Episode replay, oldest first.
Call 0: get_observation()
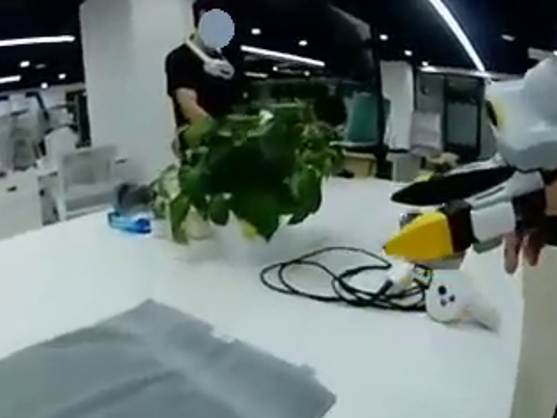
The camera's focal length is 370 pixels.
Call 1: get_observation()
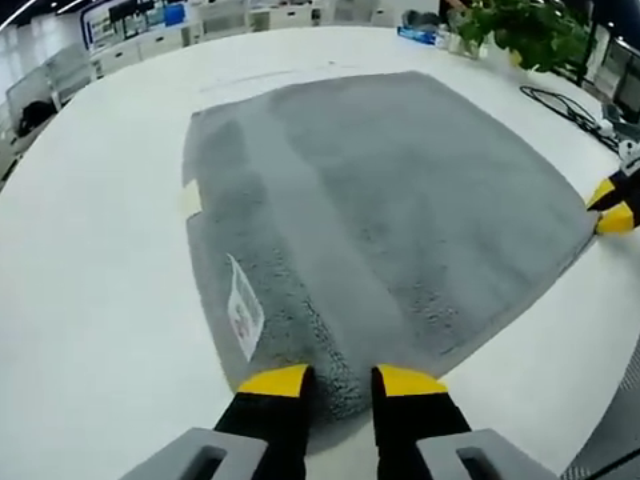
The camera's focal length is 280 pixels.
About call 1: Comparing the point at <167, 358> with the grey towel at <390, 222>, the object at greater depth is the grey towel at <390, 222>.
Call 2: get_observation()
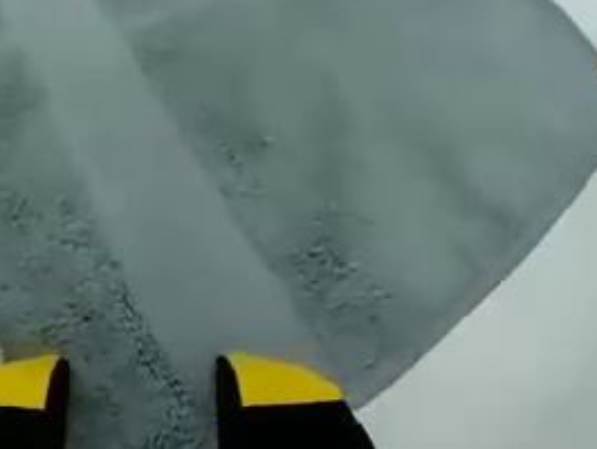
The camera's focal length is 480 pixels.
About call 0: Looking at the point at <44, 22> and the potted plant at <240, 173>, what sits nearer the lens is the potted plant at <240, 173>.
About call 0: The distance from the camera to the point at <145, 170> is 3.00 metres.
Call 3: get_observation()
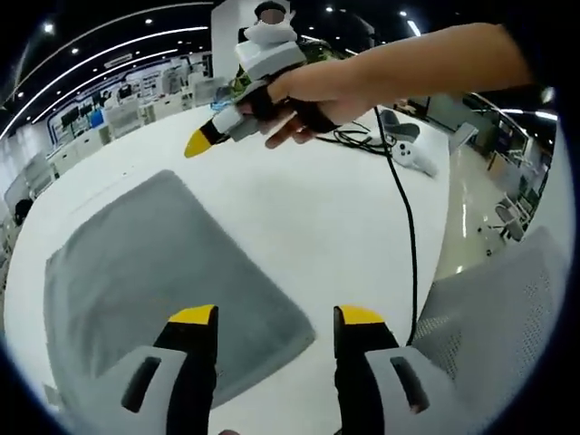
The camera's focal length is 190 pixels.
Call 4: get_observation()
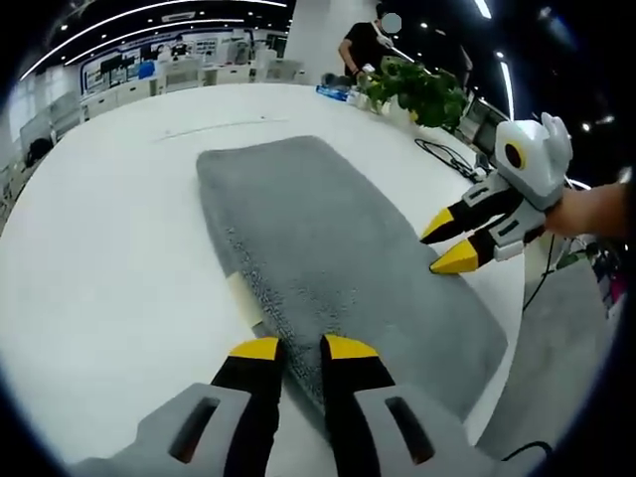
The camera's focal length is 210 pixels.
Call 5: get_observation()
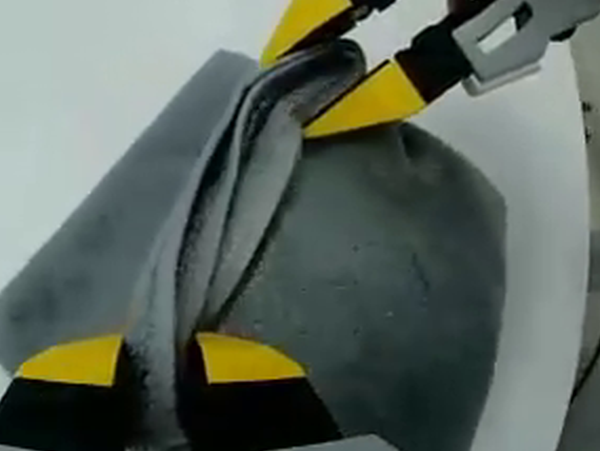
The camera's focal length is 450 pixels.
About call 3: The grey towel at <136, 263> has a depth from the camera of 0.19 metres.
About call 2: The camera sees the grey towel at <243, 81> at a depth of 0.18 metres.
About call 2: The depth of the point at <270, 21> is 0.21 metres.
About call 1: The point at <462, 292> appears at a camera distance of 0.14 metres.
